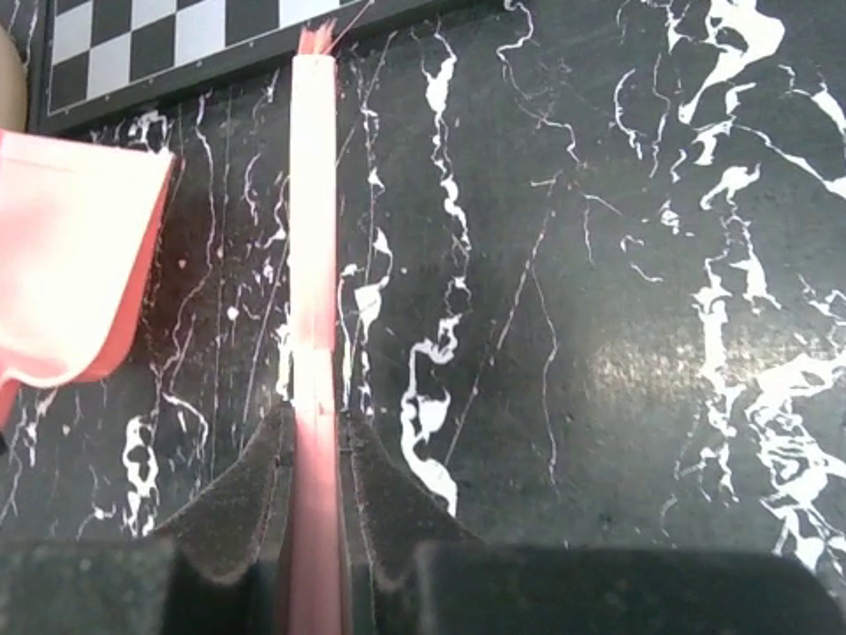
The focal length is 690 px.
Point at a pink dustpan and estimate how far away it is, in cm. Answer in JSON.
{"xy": [37, 285], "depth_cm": 37.9}
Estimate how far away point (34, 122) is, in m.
0.45
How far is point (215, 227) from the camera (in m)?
0.39
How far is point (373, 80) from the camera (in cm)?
35.0
